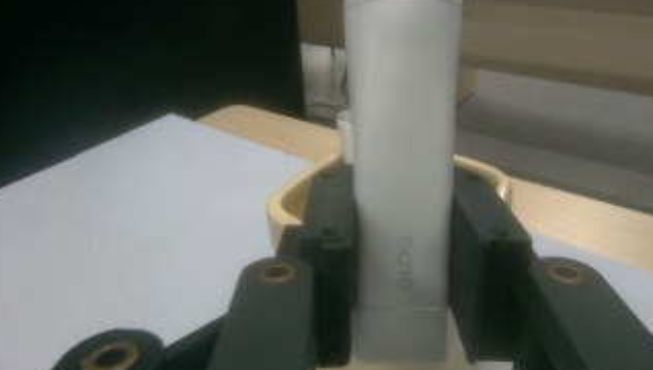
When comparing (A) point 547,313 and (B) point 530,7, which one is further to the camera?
(B) point 530,7

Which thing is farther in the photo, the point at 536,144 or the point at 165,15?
the point at 536,144

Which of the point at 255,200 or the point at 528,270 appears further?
the point at 255,200

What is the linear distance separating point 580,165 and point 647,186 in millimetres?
221

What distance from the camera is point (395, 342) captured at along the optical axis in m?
0.087

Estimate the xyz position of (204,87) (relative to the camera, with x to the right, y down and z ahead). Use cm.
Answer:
(-35.8, -28.9, 133.5)

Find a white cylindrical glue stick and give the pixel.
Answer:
(403,130)

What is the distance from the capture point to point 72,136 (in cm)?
104.9

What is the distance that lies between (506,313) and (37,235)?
39.9 centimetres

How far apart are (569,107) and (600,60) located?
0.734 meters

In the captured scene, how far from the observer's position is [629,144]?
1644 millimetres

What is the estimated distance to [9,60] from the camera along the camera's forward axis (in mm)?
898

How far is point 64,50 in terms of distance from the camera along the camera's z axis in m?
0.981

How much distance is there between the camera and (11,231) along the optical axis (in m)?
0.381

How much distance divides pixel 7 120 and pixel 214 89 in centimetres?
56.0

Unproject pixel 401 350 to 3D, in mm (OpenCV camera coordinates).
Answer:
(15, 32, 87)

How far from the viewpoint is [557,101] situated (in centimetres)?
201.3

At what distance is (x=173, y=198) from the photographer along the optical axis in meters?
0.402
